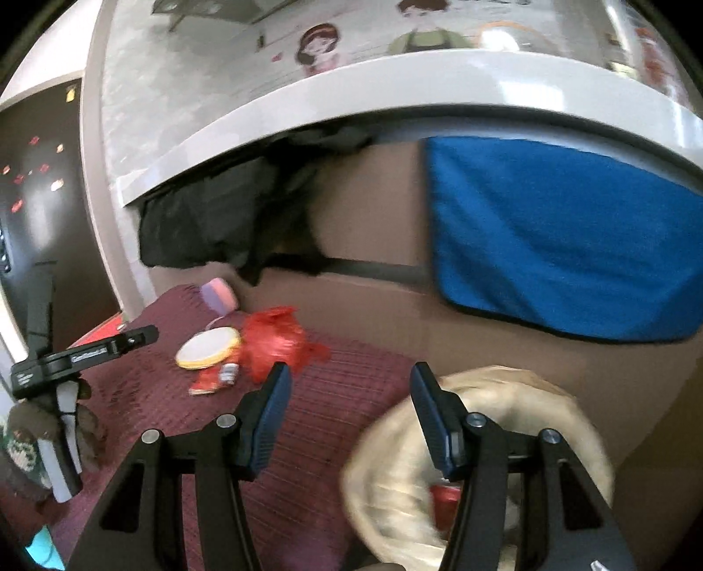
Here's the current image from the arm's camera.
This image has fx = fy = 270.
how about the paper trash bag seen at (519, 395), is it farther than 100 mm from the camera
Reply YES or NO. YES.
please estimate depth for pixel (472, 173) 190 mm.
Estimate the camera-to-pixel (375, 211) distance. 265 mm.
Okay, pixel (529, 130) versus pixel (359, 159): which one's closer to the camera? Pixel (529, 130).
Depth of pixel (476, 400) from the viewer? 251 mm.
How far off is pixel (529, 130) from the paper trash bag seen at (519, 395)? 263 mm.
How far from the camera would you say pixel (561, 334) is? 203 mm.
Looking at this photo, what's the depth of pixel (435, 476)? 200 mm.
